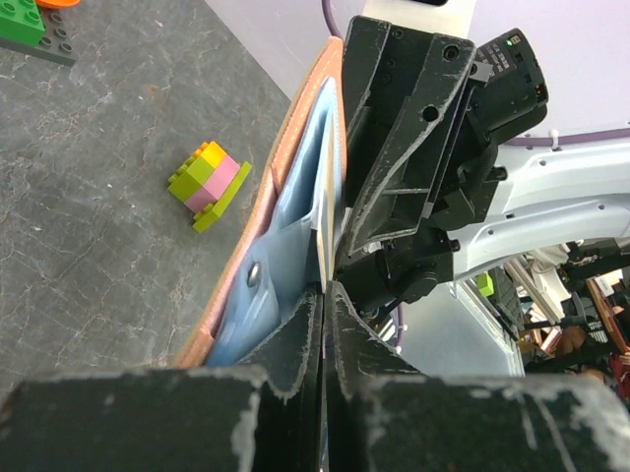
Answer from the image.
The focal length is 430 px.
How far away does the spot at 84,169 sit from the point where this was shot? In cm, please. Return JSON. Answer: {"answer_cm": 33.8}
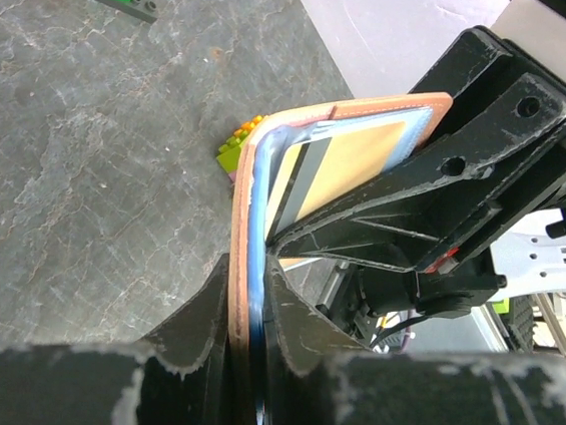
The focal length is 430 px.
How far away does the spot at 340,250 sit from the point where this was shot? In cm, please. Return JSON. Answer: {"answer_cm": 20.2}
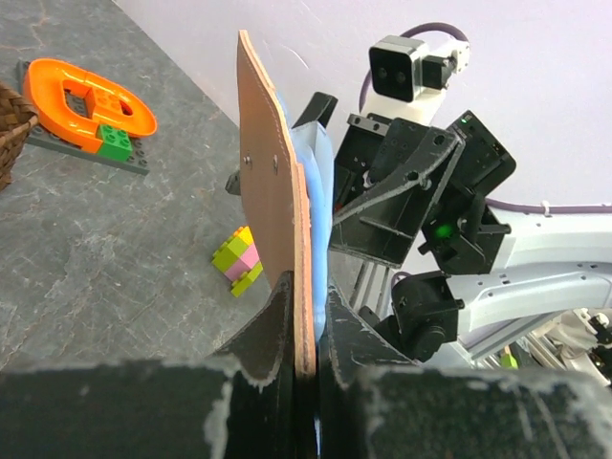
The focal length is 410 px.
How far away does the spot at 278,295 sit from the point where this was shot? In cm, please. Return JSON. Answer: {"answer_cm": 11.7}
